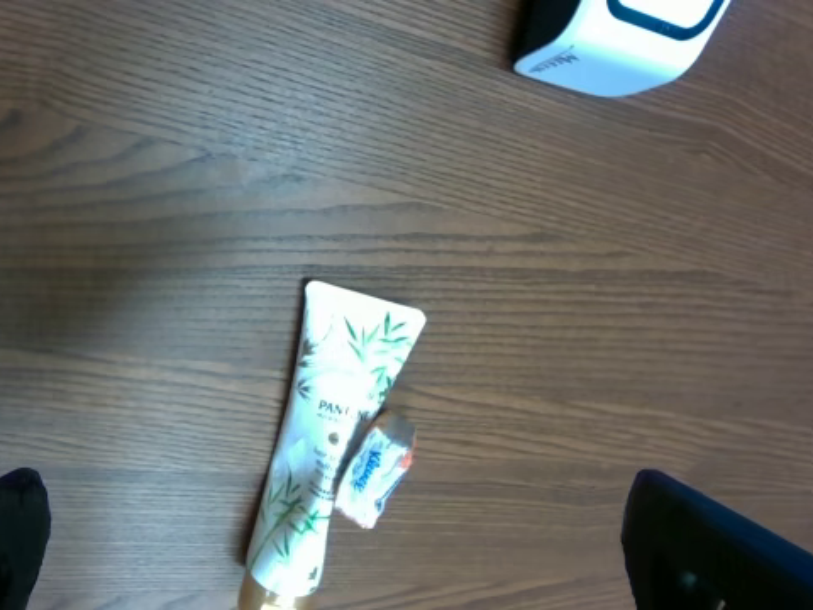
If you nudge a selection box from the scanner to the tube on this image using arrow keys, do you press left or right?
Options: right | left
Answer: left
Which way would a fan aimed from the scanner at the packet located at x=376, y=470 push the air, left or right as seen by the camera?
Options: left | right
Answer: left
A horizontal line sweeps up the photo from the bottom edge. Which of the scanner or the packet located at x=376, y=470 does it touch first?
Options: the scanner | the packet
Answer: the packet
